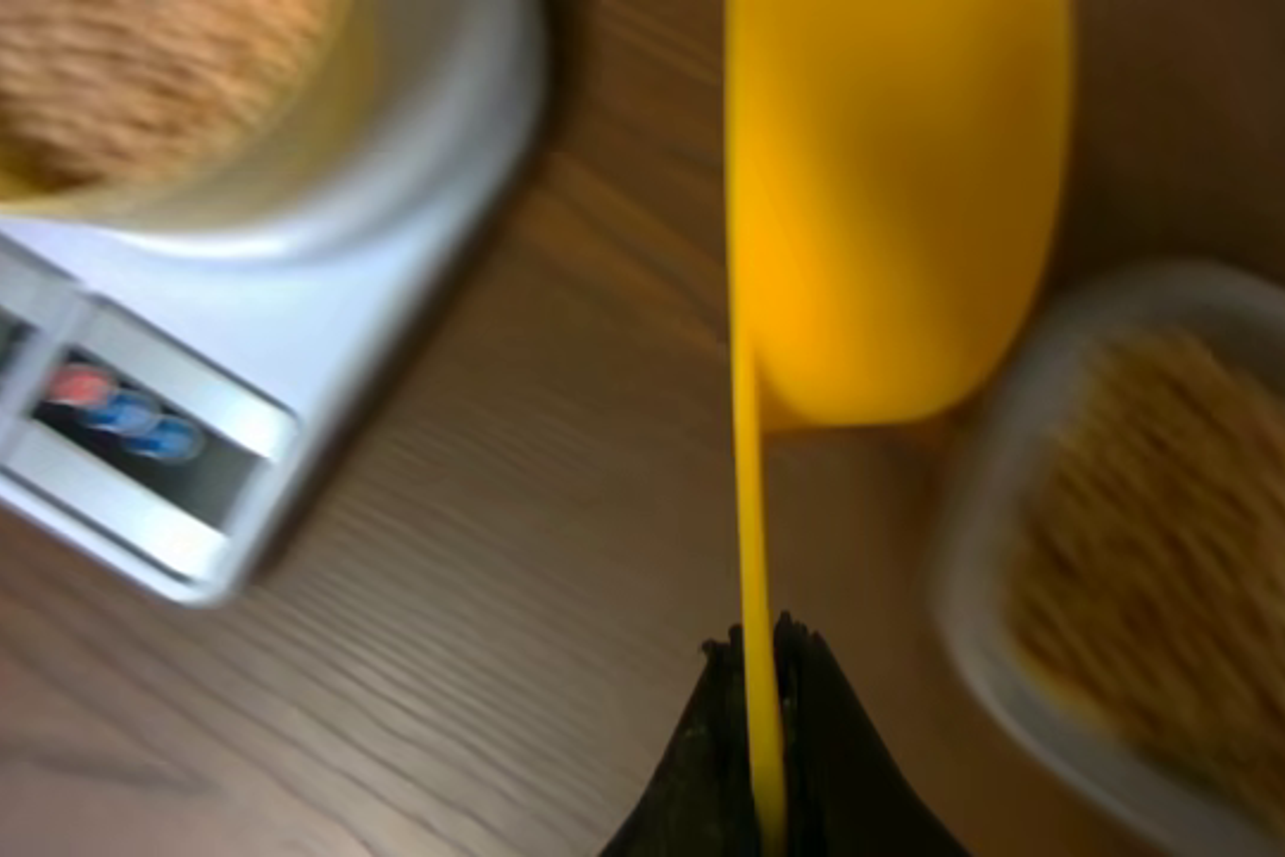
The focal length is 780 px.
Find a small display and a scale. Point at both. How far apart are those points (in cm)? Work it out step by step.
Small display: pixel (101, 408), depth: about 21.0 cm
Scale: pixel (196, 343), depth: about 21.0 cm
Gap across the image: about 3.2 cm
Depth gap = 21.0 - 21.0 = 0.0 cm
Distance = sqrt(gap across the image^2 + depth gap^2) = sqrt(3.2^2 + 0.0^2) = 3.2 cm
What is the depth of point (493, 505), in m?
0.231
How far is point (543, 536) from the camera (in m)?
0.231
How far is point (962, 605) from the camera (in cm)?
16.2
